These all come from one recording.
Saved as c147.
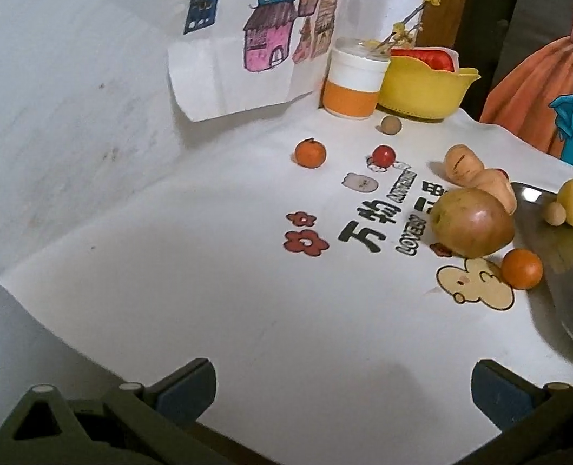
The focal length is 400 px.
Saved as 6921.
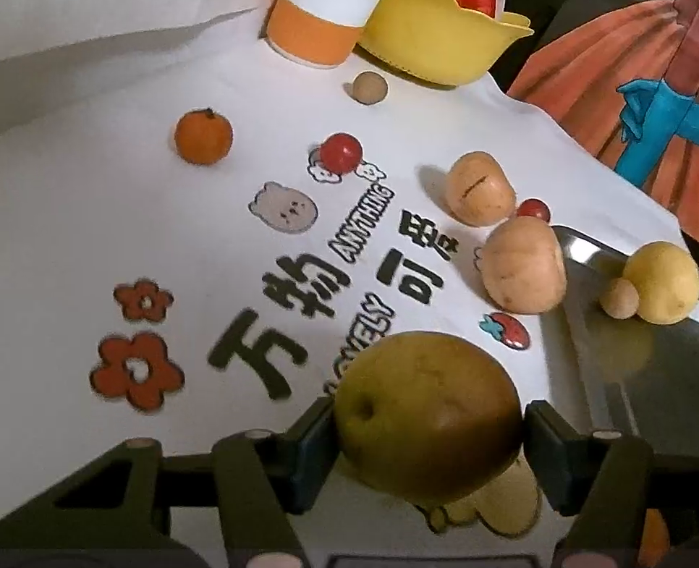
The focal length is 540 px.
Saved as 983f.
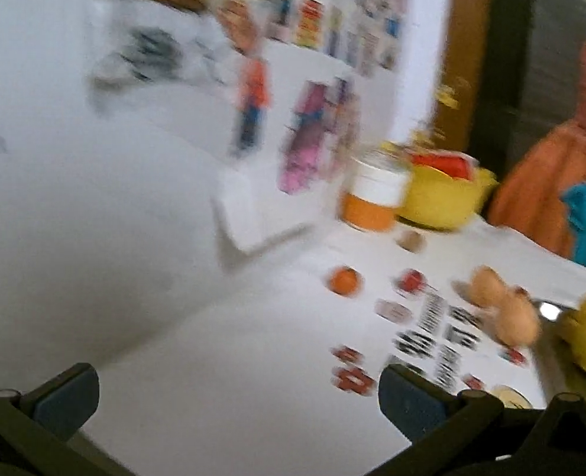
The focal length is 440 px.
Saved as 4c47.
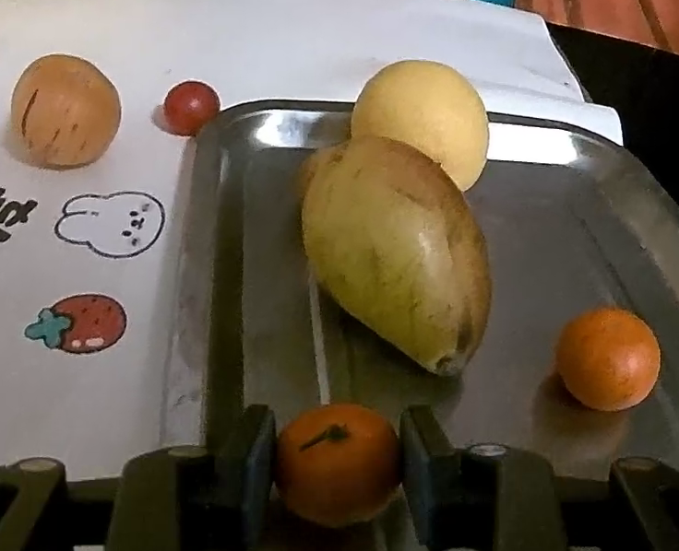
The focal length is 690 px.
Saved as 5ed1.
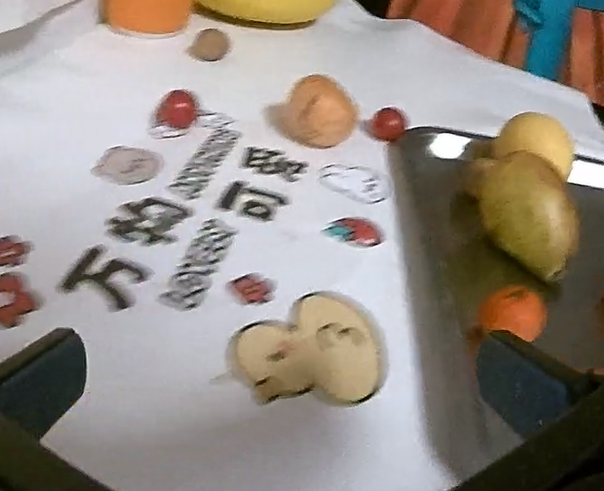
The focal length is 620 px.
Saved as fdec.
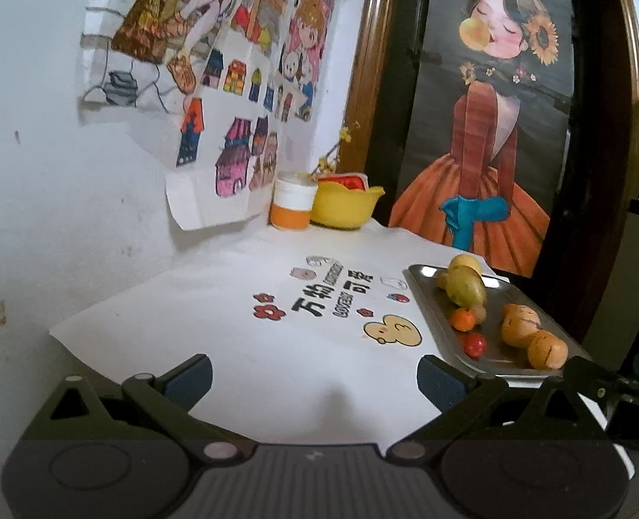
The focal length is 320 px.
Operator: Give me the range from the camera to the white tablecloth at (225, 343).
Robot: Close to 238 mm.
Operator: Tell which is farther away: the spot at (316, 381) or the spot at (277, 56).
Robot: The spot at (277, 56) is further.
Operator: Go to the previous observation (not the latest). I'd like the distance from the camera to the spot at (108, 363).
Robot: Depth: 212 mm.
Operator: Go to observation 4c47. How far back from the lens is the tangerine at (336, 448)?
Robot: Somewhere near 141 mm.
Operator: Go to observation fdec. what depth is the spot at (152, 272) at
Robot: The spot at (152, 272) sits about 314 mm away.
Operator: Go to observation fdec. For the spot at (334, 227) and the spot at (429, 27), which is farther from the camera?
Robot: Looks like the spot at (429, 27).
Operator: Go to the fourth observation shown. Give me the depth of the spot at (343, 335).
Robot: Approximately 213 mm.
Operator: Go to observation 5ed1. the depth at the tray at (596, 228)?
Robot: Estimated at 374 mm.
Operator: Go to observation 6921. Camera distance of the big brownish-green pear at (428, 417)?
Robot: 129 mm.
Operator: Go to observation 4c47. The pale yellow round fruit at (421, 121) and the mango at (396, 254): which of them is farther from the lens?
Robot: The more distant is the pale yellow round fruit.
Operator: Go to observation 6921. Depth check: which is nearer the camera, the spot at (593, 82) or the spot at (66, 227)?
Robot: The spot at (66, 227), it seems.
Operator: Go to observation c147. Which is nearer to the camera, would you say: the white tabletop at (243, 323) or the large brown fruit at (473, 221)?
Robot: It looks like the white tabletop is nearer.
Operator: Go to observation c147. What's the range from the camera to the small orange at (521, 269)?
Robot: It's 252 mm away.
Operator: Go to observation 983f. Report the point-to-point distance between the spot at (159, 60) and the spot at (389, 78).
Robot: About 547 mm, straight-line.
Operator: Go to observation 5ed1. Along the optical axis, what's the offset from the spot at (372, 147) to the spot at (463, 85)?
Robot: 156 mm behind.
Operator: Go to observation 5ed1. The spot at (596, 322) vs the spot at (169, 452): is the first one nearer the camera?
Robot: No.
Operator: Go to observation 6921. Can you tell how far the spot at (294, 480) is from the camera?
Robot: Looks like 109 mm.
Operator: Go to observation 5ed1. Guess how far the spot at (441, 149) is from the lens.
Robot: The depth is 415 mm.
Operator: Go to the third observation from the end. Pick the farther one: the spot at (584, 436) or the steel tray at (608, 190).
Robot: The steel tray at (608, 190) is more distant.
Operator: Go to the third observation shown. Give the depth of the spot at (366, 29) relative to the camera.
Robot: Roughly 519 mm.
